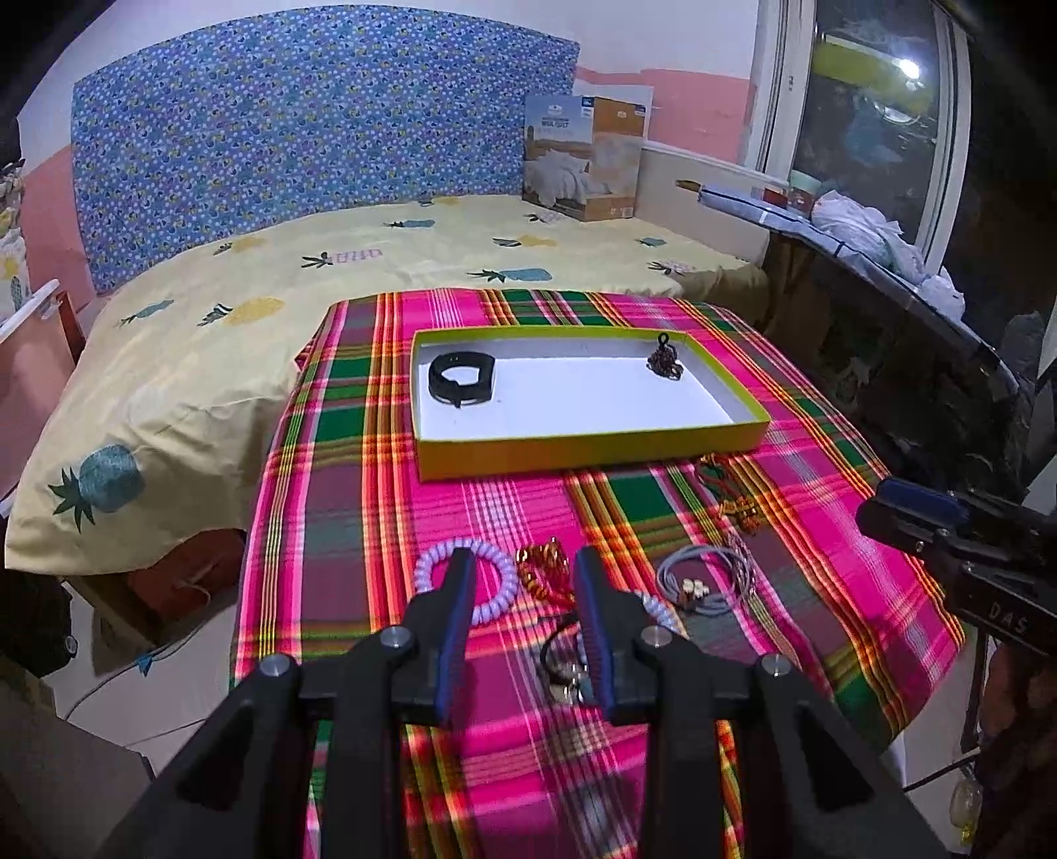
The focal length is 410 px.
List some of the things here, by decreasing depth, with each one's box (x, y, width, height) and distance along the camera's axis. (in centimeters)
- cardboard box: [523, 95, 123, 126], 116.0 cm
- yellow shallow box: [411, 326, 359, 155], 33.3 cm
- black wristband: [428, 351, 67, 57], 30.5 cm
- braided string bracelet: [695, 453, 67, 80], 28.9 cm
- bed: [232, 286, 731, 573], 22.2 cm
- purple coil hair tie: [414, 538, 105, 88], 18.8 cm

